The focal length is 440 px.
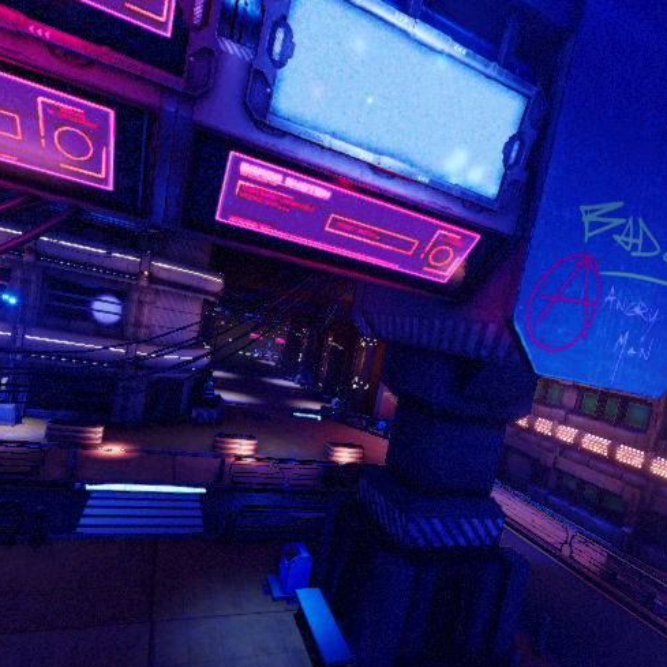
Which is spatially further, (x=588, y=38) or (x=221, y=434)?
(x=221, y=434)

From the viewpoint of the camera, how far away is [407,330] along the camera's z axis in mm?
10260

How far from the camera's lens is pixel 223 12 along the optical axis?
18.1 feet

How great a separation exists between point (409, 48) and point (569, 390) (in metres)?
23.0

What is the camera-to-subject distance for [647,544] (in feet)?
58.8

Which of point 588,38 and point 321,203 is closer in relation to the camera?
point 321,203

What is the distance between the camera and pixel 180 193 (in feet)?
18.8

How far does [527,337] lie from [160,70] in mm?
5741

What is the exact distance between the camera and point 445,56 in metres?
5.56

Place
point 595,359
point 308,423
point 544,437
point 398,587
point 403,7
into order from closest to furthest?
point 403,7, point 595,359, point 398,587, point 544,437, point 308,423

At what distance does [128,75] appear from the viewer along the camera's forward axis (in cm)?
489

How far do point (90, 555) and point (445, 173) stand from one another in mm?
13106

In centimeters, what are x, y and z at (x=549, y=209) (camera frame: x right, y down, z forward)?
(323, -182, 654)

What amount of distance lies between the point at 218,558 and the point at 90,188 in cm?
1115

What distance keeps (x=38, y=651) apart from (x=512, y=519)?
18.9 meters

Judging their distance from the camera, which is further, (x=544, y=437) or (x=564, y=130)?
(x=544, y=437)

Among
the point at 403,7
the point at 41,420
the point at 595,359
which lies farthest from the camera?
the point at 41,420

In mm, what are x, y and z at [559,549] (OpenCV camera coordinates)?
(9699, 9246, 17411)

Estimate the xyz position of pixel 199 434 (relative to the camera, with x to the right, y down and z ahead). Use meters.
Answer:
(-7.63, 5.92, 25.13)

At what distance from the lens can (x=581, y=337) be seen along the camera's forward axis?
22.9 feet

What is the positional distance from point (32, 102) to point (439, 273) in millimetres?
5585

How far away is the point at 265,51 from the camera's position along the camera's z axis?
4.91 m

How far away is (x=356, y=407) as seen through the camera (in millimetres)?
37657
